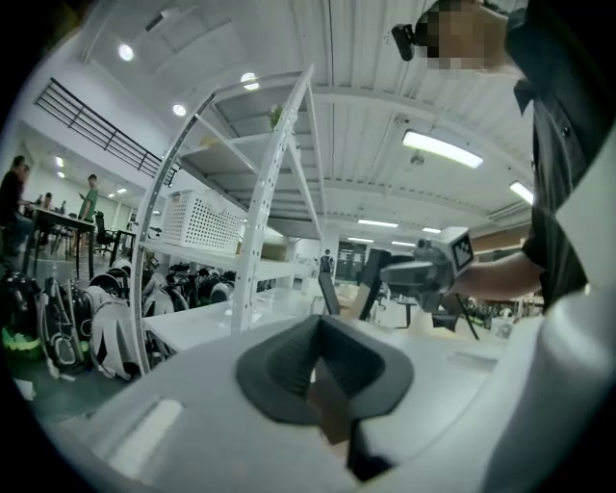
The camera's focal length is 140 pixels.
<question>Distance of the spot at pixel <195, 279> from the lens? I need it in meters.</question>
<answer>about 1.36 m</answer>
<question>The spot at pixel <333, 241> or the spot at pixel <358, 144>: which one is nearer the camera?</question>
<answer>the spot at pixel <358, 144></answer>
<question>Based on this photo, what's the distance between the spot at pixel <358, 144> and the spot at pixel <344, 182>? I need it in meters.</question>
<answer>about 1.05 m</answer>
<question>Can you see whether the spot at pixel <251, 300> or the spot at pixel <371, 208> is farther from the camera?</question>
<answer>the spot at pixel <371, 208></answer>
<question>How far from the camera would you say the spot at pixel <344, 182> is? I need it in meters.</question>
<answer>about 2.99 m</answer>
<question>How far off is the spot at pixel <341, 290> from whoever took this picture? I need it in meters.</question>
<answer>about 2.02 m</answer>
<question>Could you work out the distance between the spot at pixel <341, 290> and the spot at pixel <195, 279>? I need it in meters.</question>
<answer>about 1.87 m</answer>
